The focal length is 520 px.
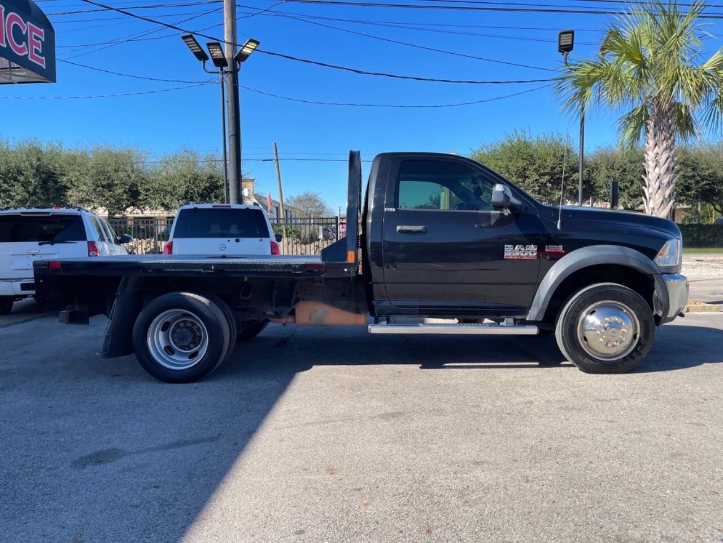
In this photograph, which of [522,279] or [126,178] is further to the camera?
[126,178]

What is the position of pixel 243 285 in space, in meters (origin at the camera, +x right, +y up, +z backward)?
(-1.29, -0.16, -5.68)

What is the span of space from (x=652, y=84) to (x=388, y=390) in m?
8.71

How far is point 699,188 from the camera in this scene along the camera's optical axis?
29516 millimetres

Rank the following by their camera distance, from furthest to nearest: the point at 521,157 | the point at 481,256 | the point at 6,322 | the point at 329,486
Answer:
the point at 521,157 > the point at 6,322 > the point at 481,256 > the point at 329,486

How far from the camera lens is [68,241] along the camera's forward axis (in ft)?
30.1

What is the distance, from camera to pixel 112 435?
13.2ft

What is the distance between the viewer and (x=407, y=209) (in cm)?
536

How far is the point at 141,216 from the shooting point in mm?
30281

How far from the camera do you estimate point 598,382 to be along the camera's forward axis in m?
5.21

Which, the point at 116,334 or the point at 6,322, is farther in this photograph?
the point at 6,322

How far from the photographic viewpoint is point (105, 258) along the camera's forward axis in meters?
5.49

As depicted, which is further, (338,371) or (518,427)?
(338,371)

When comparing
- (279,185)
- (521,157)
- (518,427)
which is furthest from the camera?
(279,185)

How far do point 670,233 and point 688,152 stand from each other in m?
28.9

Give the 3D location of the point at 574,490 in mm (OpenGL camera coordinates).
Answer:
(1283, -1320, -3119)

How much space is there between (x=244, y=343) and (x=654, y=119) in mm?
9208

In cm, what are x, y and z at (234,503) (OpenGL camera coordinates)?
(-74, -135, -302)

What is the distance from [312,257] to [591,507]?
4.04 meters

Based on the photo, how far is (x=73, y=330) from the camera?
8.46 m

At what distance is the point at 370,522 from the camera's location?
9.22 feet

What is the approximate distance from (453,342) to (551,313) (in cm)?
176

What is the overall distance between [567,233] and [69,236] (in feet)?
27.2
